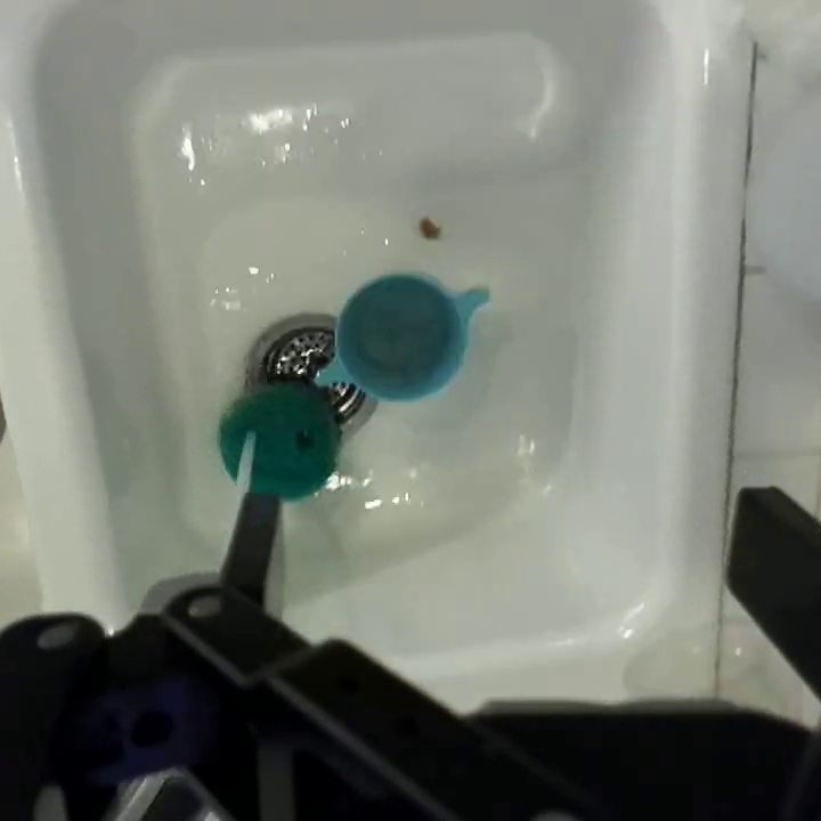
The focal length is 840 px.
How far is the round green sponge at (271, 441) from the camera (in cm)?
68.7
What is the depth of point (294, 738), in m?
0.09
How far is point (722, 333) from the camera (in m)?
0.49
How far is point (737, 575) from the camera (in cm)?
16.0
